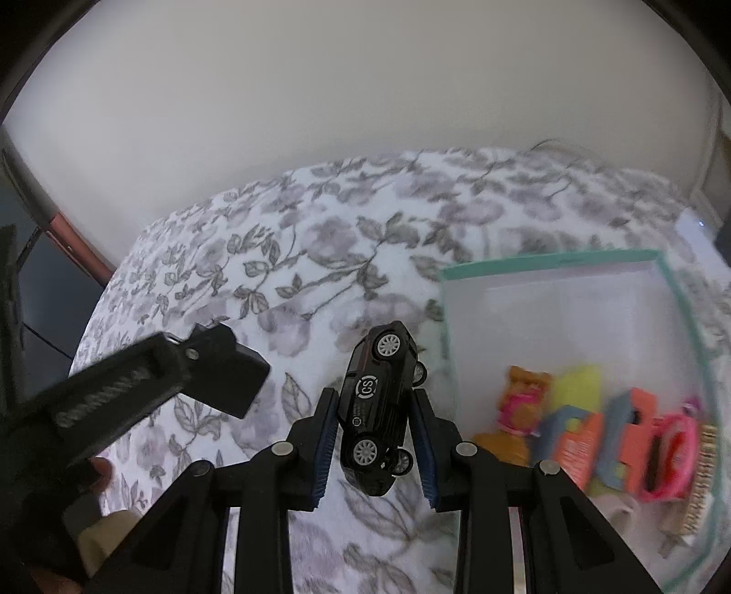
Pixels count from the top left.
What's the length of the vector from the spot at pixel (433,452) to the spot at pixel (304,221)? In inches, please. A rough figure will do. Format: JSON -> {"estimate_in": 13}
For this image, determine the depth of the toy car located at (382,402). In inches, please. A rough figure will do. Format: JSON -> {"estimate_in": 4}
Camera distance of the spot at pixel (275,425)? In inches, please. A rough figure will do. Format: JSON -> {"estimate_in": 8}
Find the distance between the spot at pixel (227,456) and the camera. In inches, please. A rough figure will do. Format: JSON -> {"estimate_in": 8}
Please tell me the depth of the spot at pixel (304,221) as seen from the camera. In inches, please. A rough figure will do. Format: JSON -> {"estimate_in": 13}
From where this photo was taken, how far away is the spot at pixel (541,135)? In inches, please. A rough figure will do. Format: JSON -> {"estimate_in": 12}
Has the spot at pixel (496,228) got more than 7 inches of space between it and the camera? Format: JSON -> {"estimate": true}
